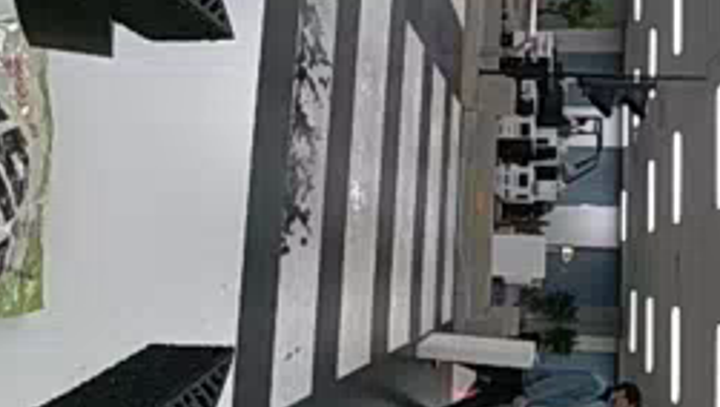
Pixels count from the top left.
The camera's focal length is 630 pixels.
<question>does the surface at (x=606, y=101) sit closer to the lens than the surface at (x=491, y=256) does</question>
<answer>yep</answer>
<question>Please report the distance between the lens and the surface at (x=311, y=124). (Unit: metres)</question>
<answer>2.75 meters</answer>
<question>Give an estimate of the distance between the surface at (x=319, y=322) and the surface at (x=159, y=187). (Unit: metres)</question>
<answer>2.46 meters</answer>
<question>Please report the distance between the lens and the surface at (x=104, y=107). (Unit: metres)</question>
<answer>0.48 meters</answer>
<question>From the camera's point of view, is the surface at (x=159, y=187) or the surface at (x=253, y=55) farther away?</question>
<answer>the surface at (x=253, y=55)</answer>
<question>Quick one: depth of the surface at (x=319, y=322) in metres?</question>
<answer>2.93 meters</answer>
